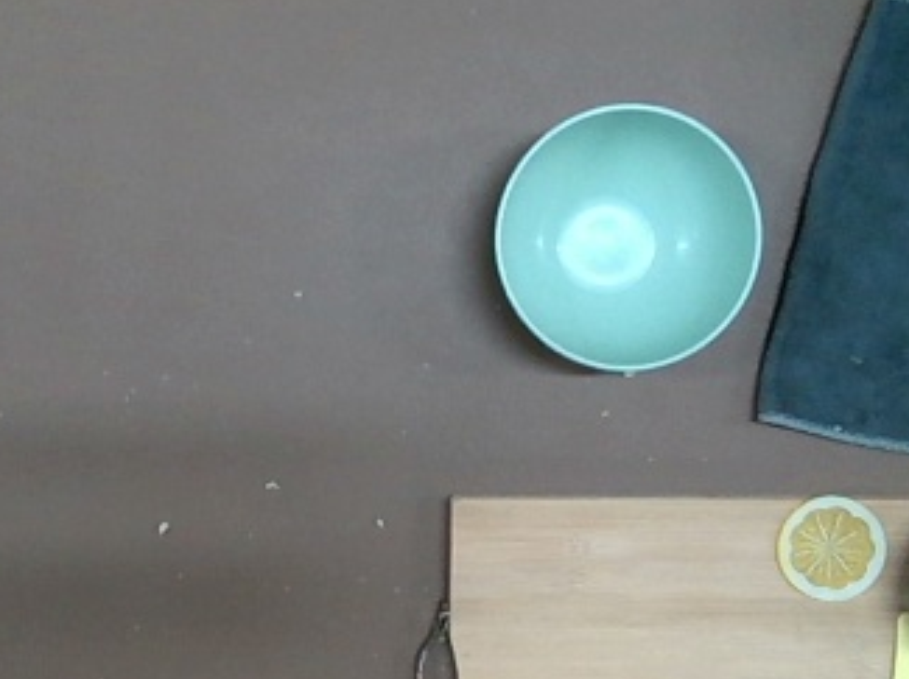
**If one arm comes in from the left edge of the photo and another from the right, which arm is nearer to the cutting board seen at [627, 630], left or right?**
right

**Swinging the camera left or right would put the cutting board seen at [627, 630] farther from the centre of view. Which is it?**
left

